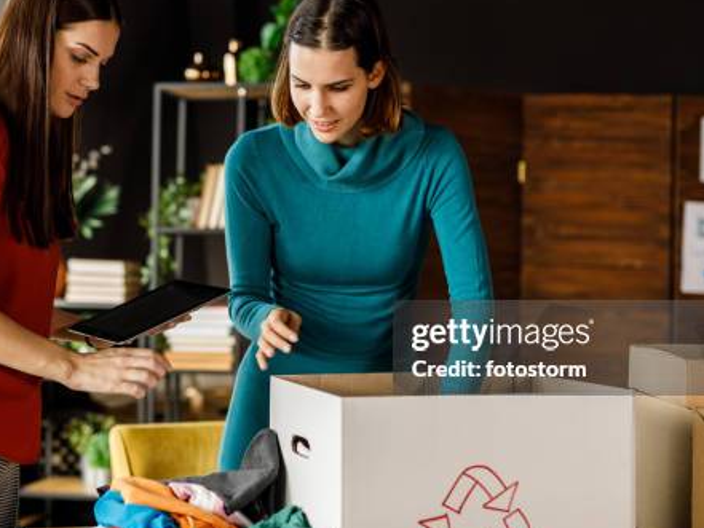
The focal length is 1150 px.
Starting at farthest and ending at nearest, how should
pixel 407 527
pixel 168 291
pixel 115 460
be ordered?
pixel 115 460
pixel 168 291
pixel 407 527

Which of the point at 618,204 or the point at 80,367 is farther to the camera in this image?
the point at 618,204

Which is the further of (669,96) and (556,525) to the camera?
(669,96)

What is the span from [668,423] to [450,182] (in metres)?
0.47

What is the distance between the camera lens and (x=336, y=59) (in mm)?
1642

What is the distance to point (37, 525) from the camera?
4678 mm

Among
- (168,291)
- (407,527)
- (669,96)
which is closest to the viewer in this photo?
(407,527)

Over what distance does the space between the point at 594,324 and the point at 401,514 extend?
329 millimetres

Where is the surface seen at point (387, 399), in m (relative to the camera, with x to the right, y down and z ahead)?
(0.04, 0.14, 1.22)

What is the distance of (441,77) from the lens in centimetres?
582

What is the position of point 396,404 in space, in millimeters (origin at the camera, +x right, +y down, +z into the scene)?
(48, 150, 1230)

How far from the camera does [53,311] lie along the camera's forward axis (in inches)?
64.3

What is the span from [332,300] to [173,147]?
4.15 m

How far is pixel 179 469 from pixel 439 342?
4.27 ft

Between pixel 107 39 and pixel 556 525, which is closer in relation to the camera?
pixel 556 525

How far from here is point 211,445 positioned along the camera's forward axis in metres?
2.51

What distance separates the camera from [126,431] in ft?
8.24

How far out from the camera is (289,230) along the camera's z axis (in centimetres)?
171

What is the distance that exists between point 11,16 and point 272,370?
625mm

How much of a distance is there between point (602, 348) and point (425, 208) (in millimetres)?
441

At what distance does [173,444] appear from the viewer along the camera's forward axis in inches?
98.9

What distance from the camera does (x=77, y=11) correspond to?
1.48 m

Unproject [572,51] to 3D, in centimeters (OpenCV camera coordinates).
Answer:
(112, -108, 585)
